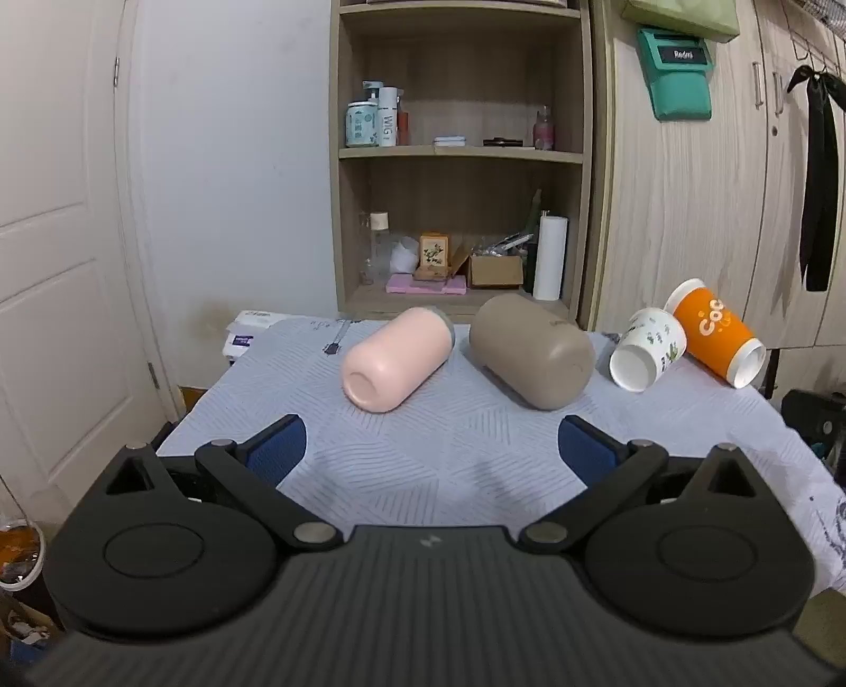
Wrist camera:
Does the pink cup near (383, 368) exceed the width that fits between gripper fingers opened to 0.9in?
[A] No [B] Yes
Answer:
B
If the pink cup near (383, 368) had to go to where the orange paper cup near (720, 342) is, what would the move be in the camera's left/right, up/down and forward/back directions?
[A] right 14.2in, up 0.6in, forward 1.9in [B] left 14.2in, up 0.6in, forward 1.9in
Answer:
A
